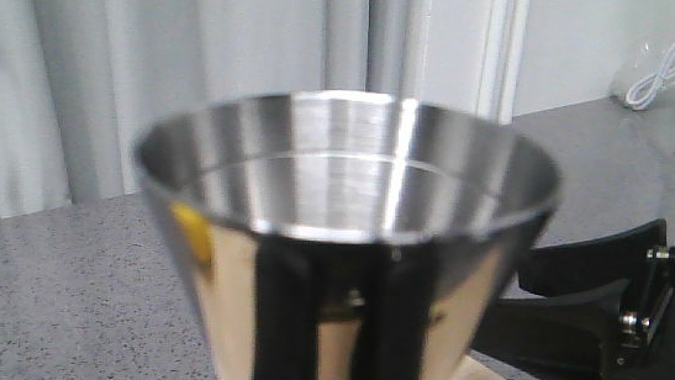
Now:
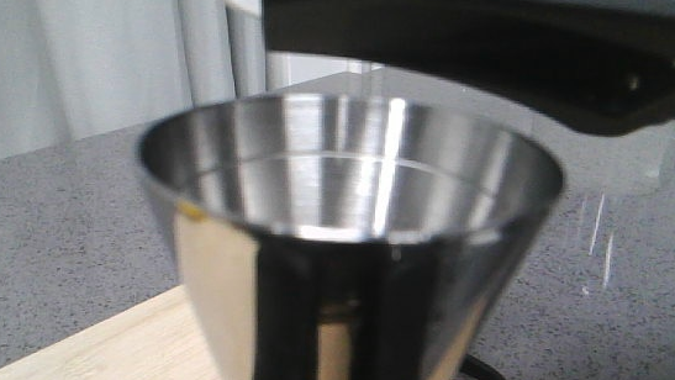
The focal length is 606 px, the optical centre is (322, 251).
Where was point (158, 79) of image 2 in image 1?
hidden
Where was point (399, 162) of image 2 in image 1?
moved
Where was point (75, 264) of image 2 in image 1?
hidden
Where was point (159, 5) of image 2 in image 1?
[309, 55]
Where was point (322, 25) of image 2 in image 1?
moved
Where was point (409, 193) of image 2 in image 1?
moved
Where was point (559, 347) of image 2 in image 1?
out of view
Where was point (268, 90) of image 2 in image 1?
hidden
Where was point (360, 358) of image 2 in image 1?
on the gripper
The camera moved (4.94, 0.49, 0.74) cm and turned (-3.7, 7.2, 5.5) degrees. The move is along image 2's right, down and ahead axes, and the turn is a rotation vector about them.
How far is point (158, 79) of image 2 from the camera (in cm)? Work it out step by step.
Match in image 1: hidden, so can't triangulate
Estimated depth ≈ 65.6 cm
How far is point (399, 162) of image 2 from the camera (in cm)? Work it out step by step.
Match in image 1: it moved, so can't triangulate
Estimated depth ≈ 10.9 cm
